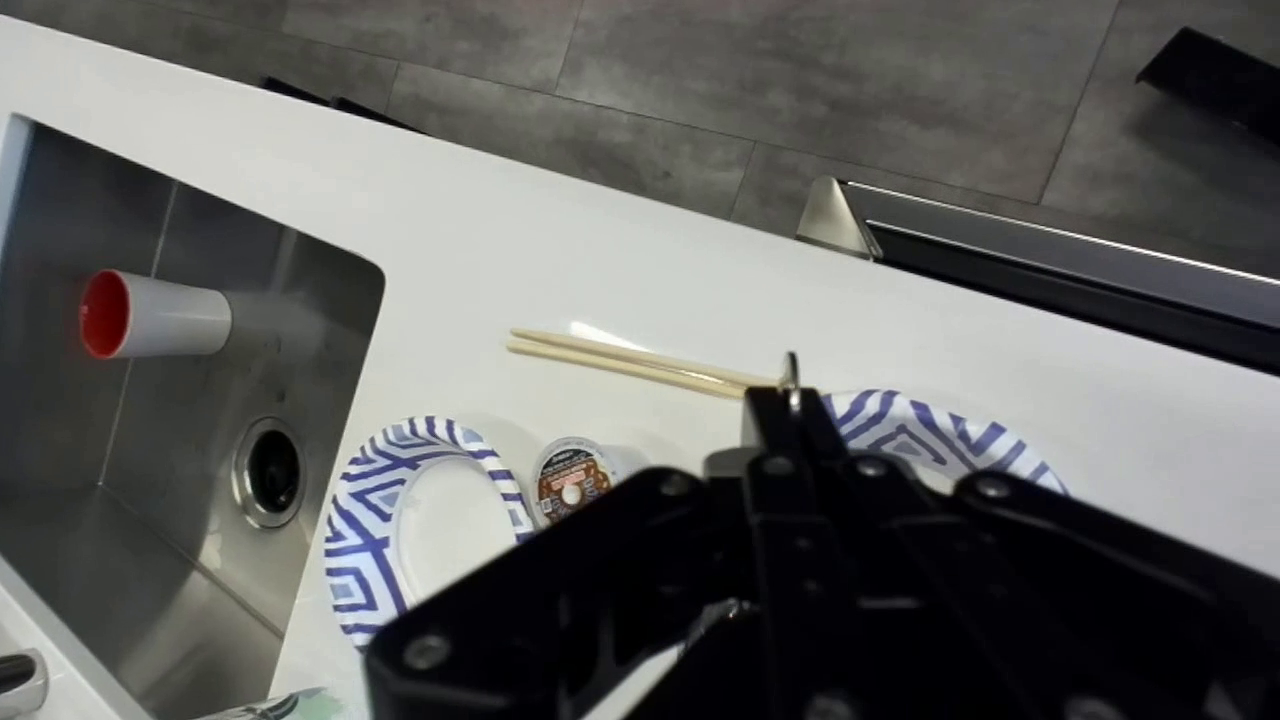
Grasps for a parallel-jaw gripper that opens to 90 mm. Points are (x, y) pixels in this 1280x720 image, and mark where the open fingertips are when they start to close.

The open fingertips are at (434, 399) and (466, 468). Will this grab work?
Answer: Yes

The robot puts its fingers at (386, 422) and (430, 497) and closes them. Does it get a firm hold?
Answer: Yes

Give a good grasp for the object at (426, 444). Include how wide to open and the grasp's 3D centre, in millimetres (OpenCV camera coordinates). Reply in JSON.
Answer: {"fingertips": [[395, 411], [428, 501]], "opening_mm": 60, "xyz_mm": [-139, 55, 434]}

